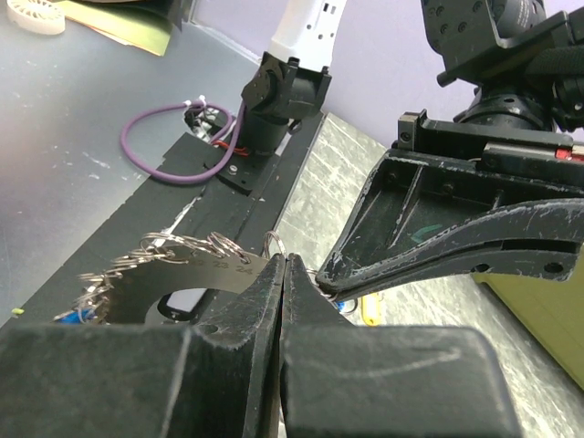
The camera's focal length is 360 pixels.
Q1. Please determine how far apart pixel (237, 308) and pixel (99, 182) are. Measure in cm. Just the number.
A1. 34.2

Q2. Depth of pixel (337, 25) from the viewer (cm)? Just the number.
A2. 40.7

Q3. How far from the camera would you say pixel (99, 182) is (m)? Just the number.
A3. 0.368

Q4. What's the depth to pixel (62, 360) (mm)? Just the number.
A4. 32

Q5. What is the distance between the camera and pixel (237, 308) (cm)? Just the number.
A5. 8.9

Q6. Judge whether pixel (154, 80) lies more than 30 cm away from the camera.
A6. yes

